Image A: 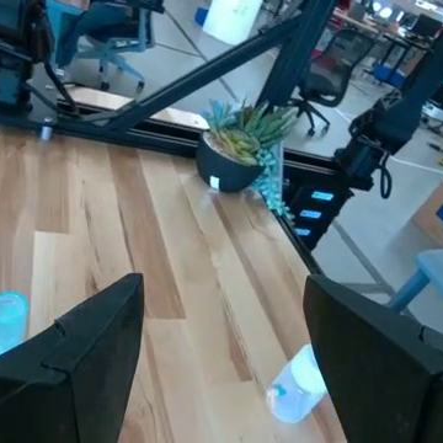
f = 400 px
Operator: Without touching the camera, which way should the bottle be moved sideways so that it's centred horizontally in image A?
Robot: Left
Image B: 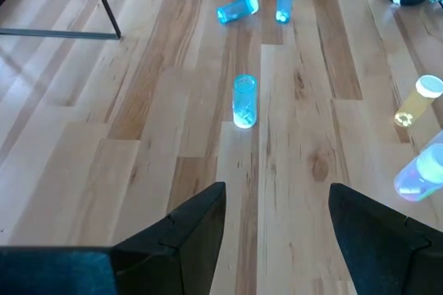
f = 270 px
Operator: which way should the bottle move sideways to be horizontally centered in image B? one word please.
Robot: Left
